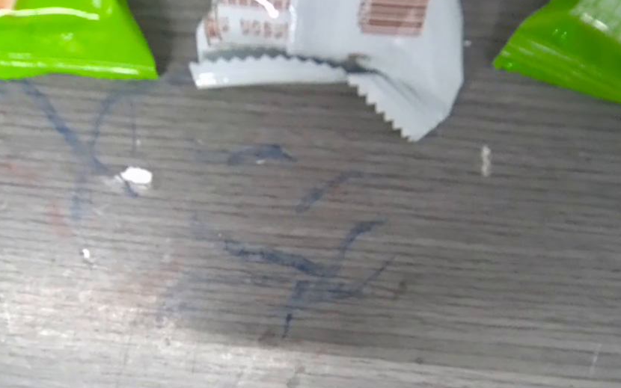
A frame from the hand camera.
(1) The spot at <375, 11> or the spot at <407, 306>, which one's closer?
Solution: the spot at <375, 11>
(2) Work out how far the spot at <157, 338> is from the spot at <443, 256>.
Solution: 7.5 cm
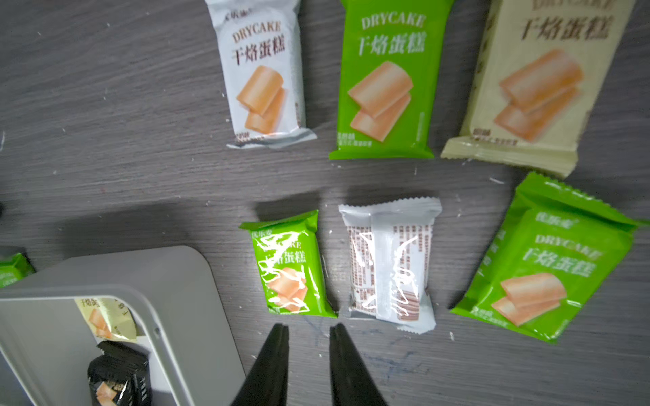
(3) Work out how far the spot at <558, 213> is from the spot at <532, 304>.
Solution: 4.8 cm
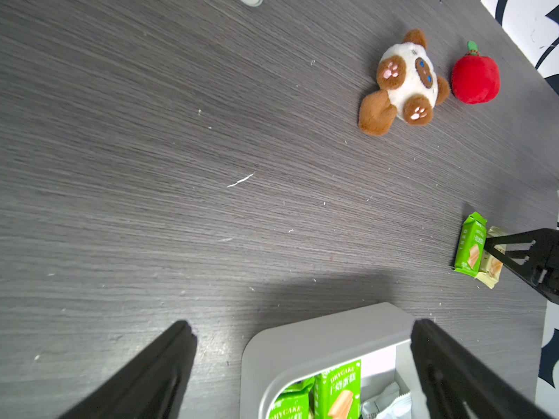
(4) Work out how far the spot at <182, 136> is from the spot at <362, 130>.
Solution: 17.2 cm
